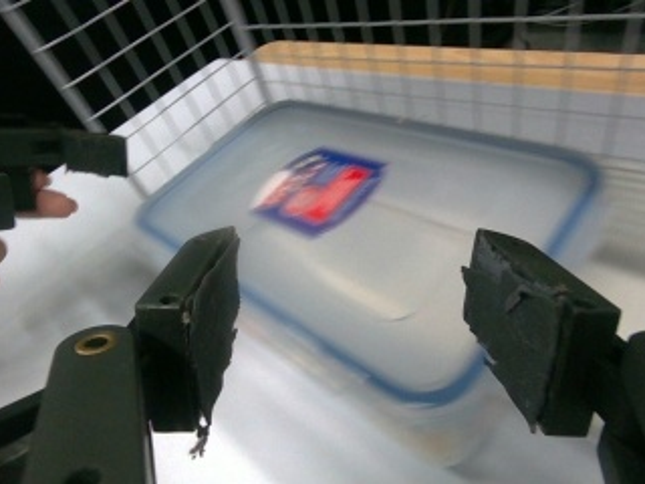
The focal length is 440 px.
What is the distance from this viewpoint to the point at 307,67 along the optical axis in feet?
1.60

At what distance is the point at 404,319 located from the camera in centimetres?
22.0

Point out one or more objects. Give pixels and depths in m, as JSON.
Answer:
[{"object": "container", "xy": [377, 263], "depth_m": 0.249}]

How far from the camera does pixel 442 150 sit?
30.4cm

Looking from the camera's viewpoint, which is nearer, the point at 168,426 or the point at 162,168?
the point at 168,426

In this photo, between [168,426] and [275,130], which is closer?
[168,426]

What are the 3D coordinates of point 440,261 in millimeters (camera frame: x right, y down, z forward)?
(63, 10, 238)

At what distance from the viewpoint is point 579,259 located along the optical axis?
215mm

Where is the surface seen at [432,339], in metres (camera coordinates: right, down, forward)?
(0.051, 0.046, 0.207)

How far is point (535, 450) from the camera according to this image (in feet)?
0.58

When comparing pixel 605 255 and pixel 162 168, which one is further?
pixel 162 168

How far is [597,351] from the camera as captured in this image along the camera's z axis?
68 millimetres

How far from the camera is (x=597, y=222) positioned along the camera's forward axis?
8.94 inches

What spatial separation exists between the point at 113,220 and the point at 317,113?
0.20m

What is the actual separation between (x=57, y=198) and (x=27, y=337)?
0.384 ft

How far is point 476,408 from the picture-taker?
19.4 centimetres

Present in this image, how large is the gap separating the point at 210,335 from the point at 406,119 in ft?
0.99

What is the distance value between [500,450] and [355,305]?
0.304 feet
